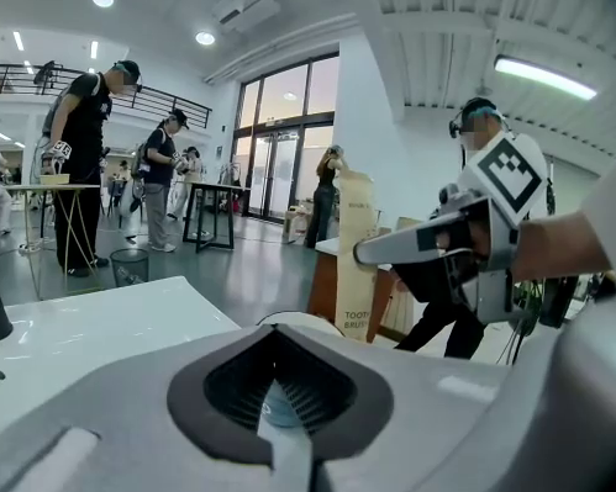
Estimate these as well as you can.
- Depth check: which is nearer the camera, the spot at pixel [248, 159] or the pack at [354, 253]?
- That would be the pack at [354, 253].
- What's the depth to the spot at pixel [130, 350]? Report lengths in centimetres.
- Roughly 15.2 cm from the viewpoint.
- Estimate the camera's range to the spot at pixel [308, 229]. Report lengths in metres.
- 2.833 m, roughly.
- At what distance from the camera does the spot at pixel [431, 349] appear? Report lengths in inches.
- That's 54.7 in.
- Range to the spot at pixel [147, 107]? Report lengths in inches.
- The spot at pixel [147, 107] sits about 124.6 in away.
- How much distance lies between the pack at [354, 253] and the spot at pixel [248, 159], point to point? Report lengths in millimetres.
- Approximately 5394 mm.
